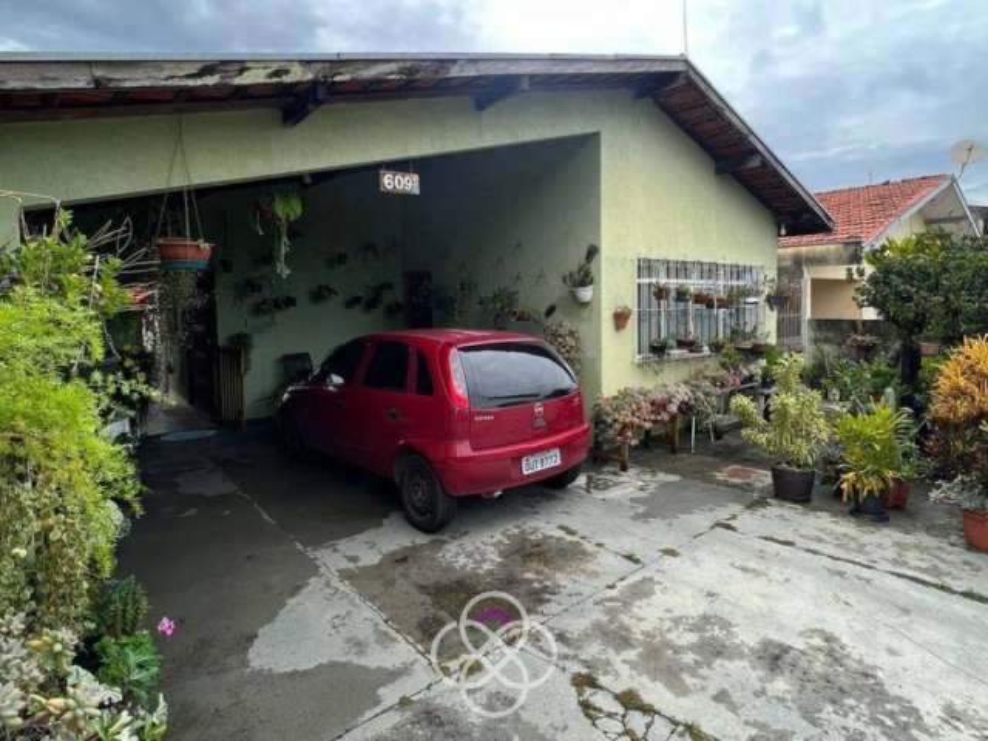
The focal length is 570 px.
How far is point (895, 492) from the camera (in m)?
5.422
